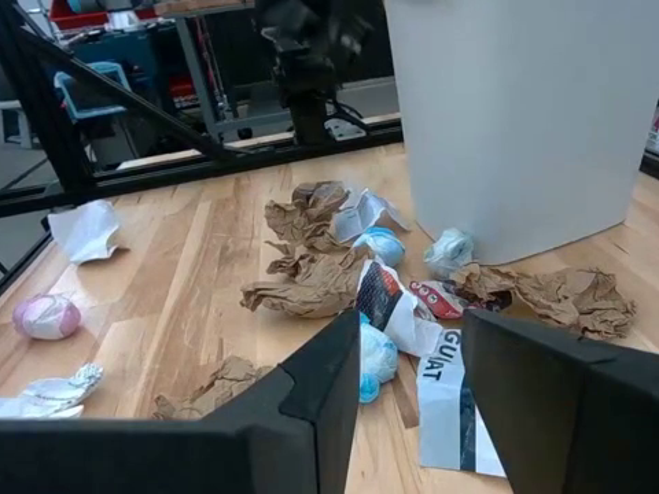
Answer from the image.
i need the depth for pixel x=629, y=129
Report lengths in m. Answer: 0.350 m, roughly.
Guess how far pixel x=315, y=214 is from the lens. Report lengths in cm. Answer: It's 39.7 cm away.
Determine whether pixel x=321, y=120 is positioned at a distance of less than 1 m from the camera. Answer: Yes.
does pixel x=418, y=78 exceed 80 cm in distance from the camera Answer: No.
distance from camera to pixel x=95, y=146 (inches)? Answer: Around 103.3 in.
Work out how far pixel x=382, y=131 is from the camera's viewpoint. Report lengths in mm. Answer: Around 728 mm.
